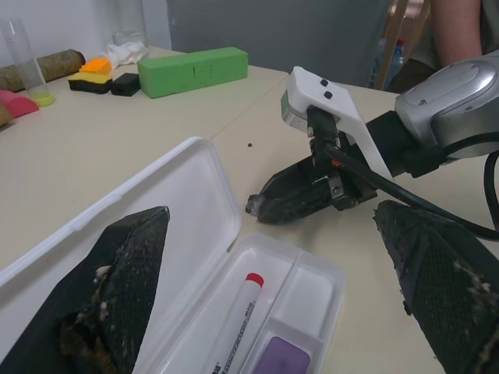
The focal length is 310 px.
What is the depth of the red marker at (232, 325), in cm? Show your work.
Physical size: about 1.4 cm
Edge pixels: (225, 322), (244, 330)
Size in the image = sqrt((244 - 225)^2 + (330 - 322)^2) = 21 px
Distance from the camera = focal length * physical size / size in the image = 310 * 1.4 / 21 = 20.7 cm
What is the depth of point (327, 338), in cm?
20.3
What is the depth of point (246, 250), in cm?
25.8
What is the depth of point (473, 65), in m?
0.198
